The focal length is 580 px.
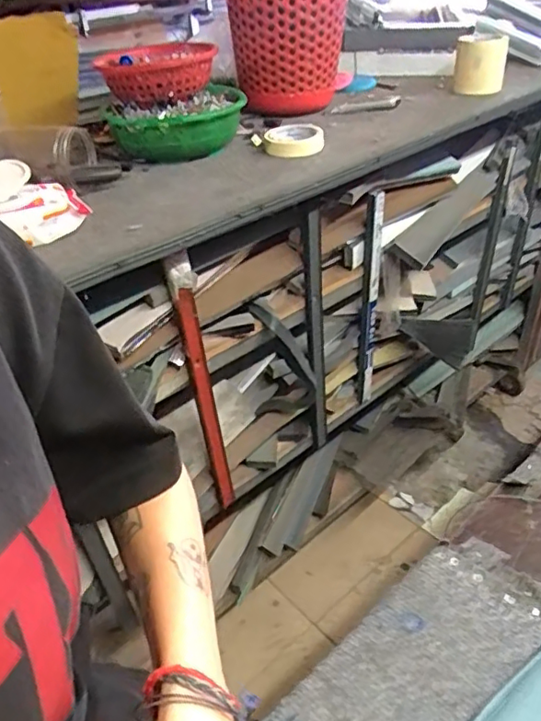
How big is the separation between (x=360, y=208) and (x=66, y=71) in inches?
22.66

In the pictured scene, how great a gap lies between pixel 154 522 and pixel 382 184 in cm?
85.4

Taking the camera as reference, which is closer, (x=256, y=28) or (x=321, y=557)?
(x=256, y=28)

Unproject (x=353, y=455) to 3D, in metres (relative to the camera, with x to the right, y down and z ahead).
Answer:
(0.213, 0.244, 1.483)

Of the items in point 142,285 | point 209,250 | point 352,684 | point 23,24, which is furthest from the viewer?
point 23,24

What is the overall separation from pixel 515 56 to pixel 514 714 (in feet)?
4.771

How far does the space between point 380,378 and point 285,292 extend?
0.415 m

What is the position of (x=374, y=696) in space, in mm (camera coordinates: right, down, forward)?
(63, 204, 351)

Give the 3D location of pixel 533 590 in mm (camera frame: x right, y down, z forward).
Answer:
(180, 158, 398)

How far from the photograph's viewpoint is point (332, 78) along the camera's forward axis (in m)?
1.083

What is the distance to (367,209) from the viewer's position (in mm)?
1003

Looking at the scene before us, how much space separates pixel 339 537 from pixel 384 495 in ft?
0.633

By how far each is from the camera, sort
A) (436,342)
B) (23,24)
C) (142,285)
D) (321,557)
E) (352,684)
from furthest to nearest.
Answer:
(321,557), (436,342), (23,24), (142,285), (352,684)

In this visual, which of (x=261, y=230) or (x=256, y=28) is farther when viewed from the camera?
(x=256, y=28)

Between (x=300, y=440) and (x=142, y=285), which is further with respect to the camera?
(x=300, y=440)

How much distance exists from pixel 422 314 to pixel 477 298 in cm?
22.8

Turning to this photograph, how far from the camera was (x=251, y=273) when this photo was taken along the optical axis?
3.020ft

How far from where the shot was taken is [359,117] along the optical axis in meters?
1.098

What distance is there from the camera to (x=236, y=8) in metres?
1.005

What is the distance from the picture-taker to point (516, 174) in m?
1.324

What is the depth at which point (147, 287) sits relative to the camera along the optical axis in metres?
0.783

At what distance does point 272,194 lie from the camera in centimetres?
80.4

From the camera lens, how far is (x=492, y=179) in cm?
125.1
